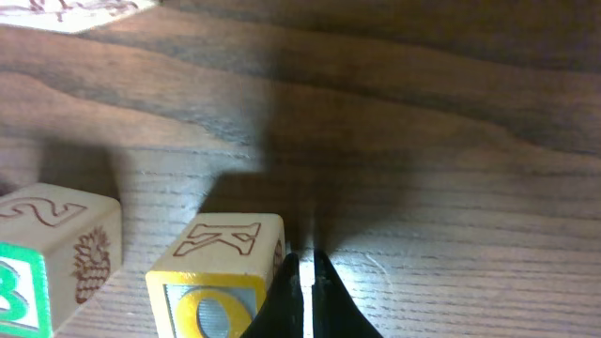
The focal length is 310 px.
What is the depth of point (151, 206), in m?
0.10
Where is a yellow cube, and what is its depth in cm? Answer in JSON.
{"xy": [209, 277], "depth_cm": 7.6}
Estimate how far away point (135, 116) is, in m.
0.09
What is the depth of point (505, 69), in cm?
7.9
